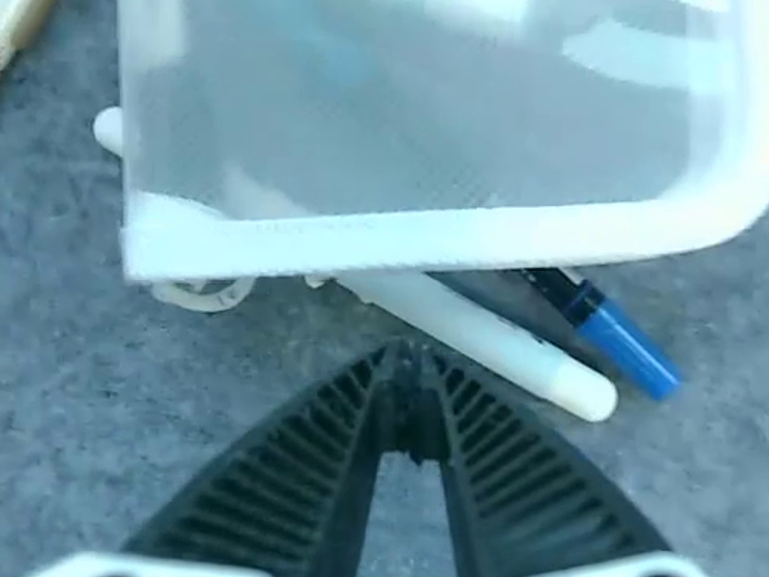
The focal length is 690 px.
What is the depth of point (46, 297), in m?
0.179
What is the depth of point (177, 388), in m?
0.176
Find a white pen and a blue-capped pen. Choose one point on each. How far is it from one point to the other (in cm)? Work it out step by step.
White pen: at (471, 331), depth ≈ 16.2 cm
Blue-capped pen: at (612, 334), depth ≈ 15.6 cm
Gap across the image ≈ 3.2 cm
Depth gap = 16.2 − 15.6 = 0.6 cm
Straight-line distance = √(gap across the image² + depth gap²) = √(3.2² + 0.6²) = 3.3 cm
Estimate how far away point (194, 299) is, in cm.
17.4
